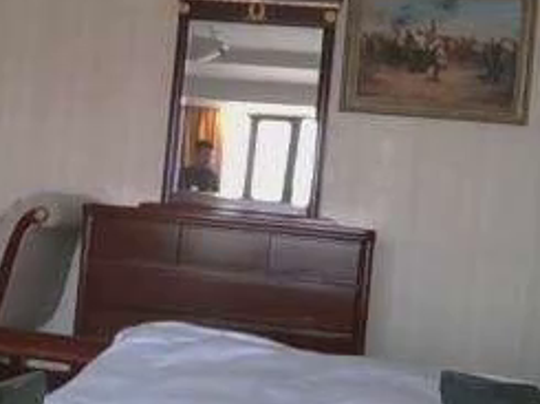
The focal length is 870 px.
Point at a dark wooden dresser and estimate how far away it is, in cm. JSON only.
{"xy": [285, 279], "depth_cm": 323.7}
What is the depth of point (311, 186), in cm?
362.9
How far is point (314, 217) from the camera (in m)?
3.617
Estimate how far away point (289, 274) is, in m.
3.235
